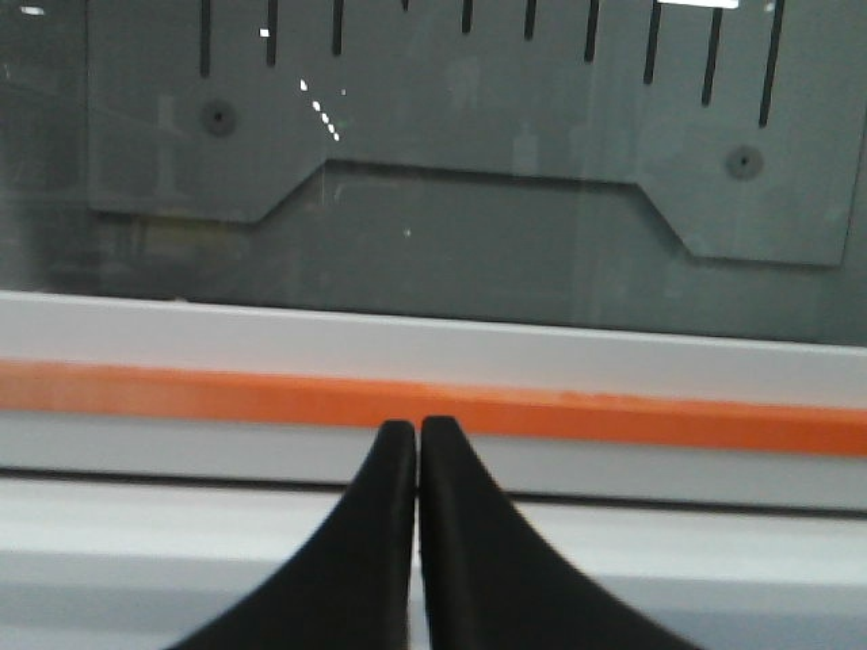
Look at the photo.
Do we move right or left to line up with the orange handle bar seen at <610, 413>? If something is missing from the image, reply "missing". right
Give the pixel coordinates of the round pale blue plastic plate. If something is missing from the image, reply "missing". missing
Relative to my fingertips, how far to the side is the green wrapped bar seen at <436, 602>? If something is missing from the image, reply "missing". missing
